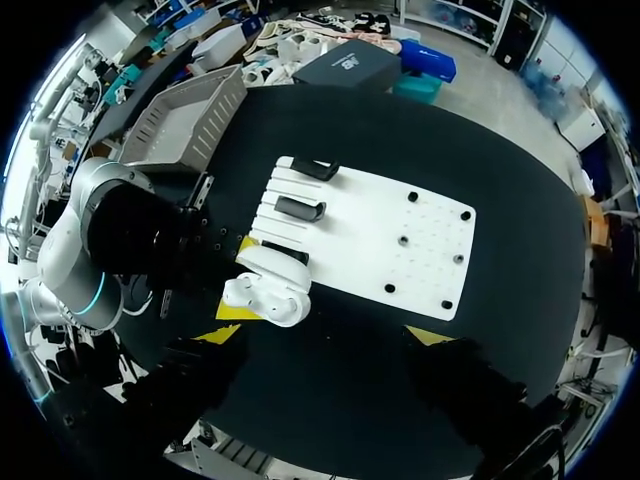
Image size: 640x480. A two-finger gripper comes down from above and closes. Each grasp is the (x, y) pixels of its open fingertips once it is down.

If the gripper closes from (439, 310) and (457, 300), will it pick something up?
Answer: No

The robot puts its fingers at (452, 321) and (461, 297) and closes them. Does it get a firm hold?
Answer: No

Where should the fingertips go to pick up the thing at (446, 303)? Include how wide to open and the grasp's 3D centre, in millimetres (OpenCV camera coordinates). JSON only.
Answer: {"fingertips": [[442, 317], [452, 293]], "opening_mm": 33, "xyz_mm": [156, 69, 229]}

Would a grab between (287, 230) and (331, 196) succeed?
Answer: No

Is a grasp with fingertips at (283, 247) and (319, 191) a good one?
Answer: No

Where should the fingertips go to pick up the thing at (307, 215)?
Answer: [[271, 213], [336, 222]]

